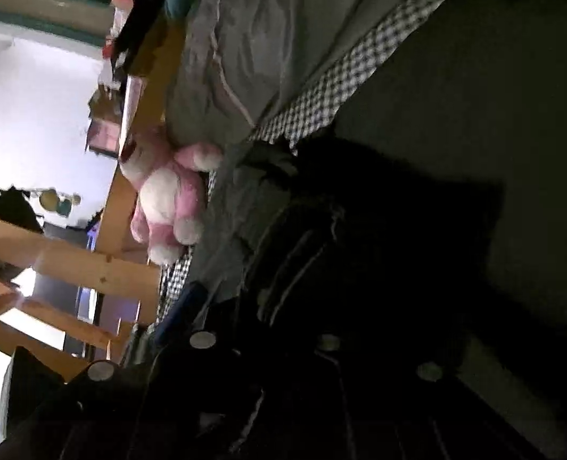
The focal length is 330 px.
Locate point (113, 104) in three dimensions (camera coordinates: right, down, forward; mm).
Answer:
(-876, -636, 1419)

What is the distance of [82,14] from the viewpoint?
4.458ft

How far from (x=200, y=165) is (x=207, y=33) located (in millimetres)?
269

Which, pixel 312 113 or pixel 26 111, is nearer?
pixel 312 113

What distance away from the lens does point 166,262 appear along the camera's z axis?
0.64 metres

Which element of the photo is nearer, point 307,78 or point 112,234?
point 307,78

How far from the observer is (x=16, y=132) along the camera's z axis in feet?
4.87

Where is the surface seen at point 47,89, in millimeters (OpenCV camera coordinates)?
(-1558, -894, 1576)

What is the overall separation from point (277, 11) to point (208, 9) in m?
0.31

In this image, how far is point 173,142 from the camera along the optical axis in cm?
68.5

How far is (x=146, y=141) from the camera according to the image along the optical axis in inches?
25.39

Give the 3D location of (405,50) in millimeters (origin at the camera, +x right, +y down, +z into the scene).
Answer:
(87, -120, 186)

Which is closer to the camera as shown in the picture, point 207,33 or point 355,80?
point 355,80

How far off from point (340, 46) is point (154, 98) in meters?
0.63

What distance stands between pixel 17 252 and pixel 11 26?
1.95 m

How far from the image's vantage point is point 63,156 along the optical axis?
168.5 cm

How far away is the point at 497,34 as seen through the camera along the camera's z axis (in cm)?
11.7

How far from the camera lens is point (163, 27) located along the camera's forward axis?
2.757 feet

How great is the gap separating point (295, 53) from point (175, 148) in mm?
418

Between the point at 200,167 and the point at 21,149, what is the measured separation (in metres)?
1.75

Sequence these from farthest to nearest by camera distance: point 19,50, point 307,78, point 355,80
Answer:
1. point 19,50
2. point 307,78
3. point 355,80

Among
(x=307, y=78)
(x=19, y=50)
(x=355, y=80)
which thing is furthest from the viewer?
(x=19, y=50)

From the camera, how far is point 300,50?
13.93 inches
